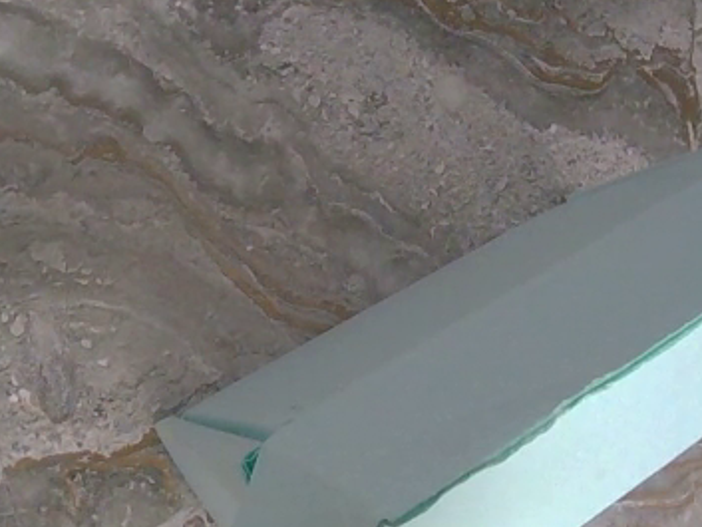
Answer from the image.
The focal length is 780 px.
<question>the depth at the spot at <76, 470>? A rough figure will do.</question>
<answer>20 cm.</answer>
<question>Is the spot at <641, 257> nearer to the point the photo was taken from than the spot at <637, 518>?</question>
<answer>Yes.</answer>
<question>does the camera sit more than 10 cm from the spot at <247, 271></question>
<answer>Yes.</answer>
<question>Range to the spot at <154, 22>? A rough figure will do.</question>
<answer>23 cm.</answer>
